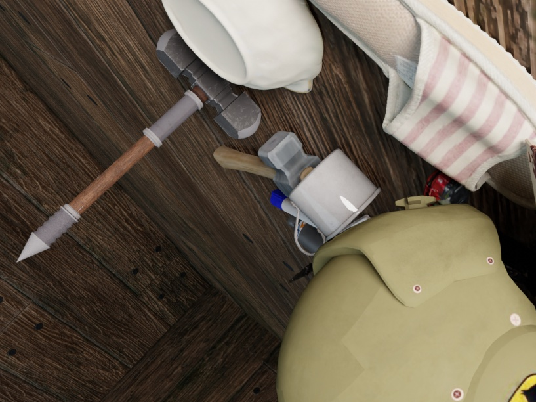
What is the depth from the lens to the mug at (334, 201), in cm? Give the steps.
Edges: (298, 219), (354, 163)
True size parallel to the image plane ≈ 8.8 cm
Size in pixels = √((354 − 298)² + (219 − 163)²) = 79 px
Focal length ≈ 600 px
Distance = focal length × true size / size in pixels = 600 × 8.8 / 79 = 66.8 cm
